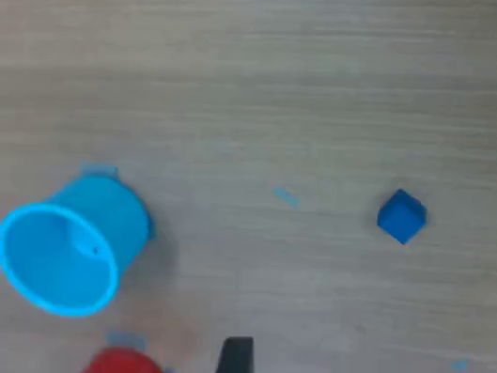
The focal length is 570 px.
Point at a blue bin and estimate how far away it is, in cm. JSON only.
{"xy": [66, 244], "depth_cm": 50.6}
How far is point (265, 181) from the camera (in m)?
0.458
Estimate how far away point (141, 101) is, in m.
0.453
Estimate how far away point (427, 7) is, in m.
0.384
